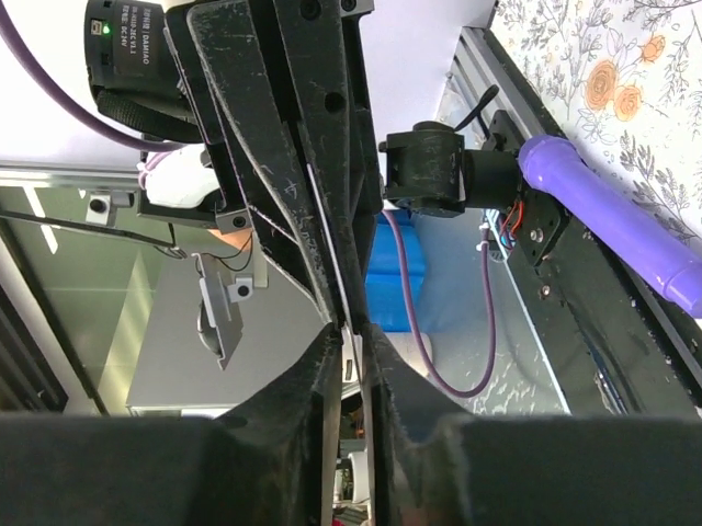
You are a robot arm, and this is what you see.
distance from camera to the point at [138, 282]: 371.6 centimetres
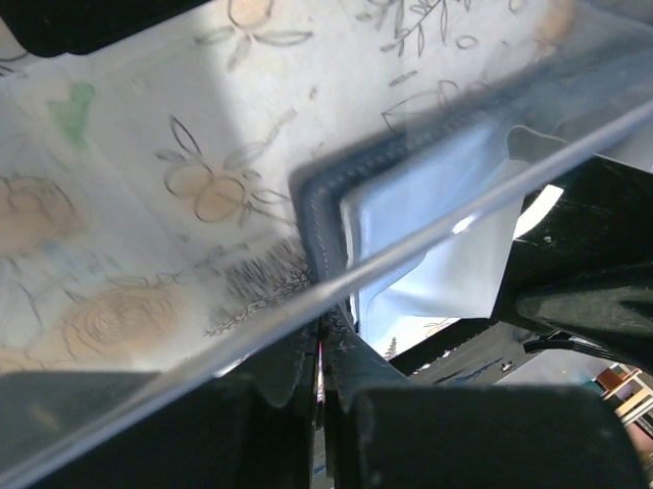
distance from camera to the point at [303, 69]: 9.1 centimetres
